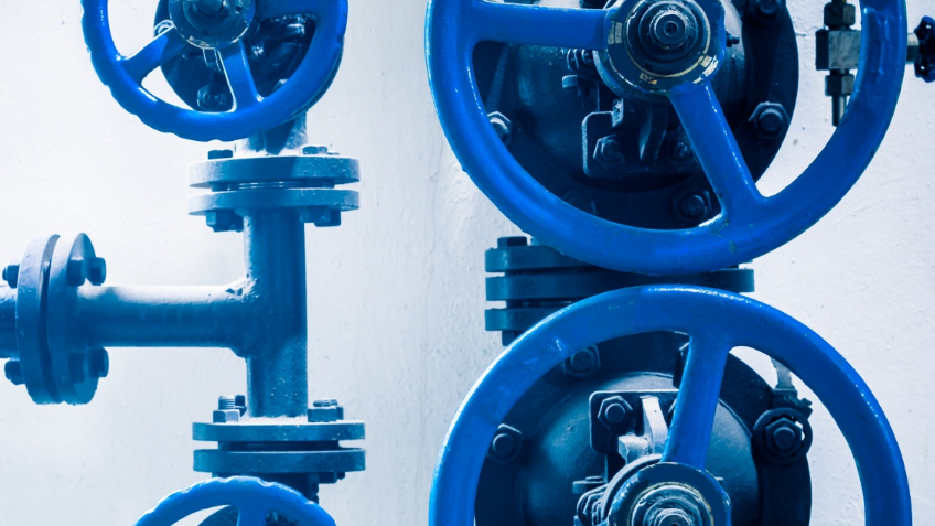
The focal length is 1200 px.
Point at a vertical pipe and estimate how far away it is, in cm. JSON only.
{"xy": [277, 315], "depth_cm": 116.3}
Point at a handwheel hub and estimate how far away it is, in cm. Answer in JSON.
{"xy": [667, 522], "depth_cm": 84.3}
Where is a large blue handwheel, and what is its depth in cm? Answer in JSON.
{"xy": [670, 41], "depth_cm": 85.8}
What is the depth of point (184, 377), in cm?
147.5
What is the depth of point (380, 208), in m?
1.467
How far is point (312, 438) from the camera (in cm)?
112.8
